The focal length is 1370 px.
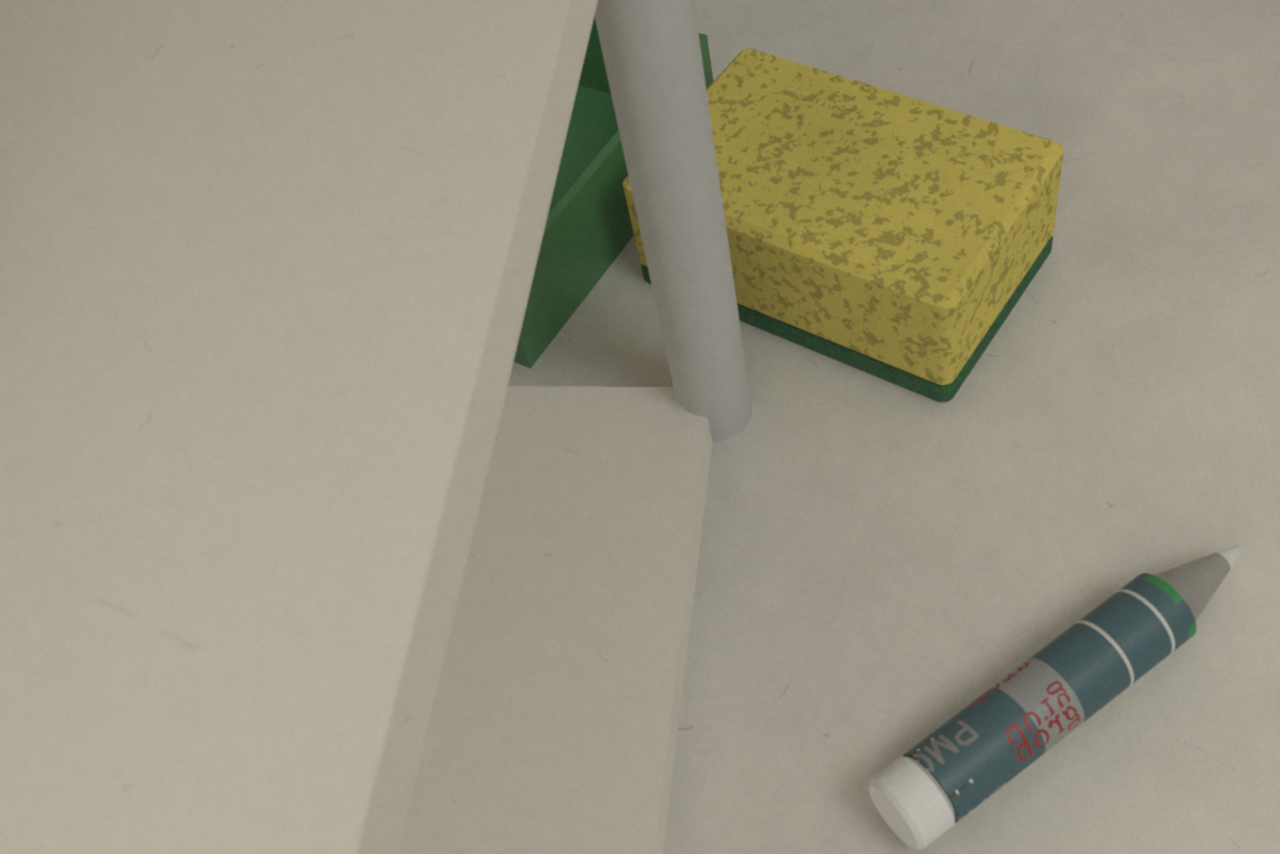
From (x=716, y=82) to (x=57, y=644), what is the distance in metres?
0.259

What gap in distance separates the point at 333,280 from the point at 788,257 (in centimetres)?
17.4

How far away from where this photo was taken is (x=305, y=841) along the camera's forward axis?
12.5 cm

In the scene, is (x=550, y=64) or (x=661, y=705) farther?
(x=661, y=705)

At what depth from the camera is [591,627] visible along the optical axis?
0.984 ft

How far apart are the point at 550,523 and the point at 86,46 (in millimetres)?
150

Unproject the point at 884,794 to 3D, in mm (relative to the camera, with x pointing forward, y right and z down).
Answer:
(263, 47, 70)

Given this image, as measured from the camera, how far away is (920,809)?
10.23 inches

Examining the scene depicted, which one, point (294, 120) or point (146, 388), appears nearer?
point (146, 388)

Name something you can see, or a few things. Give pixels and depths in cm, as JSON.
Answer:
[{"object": "marker", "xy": [1044, 699], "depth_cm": 26.8}]

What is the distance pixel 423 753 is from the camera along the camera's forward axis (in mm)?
288

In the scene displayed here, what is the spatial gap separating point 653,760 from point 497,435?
95 millimetres

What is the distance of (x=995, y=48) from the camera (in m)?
0.409

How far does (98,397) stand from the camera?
0.163 m

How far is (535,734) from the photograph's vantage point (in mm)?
287

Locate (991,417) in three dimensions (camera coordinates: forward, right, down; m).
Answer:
(0.329, 0.084, -0.002)

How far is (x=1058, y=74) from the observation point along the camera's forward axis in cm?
39.8

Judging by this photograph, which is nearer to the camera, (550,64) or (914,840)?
(550,64)
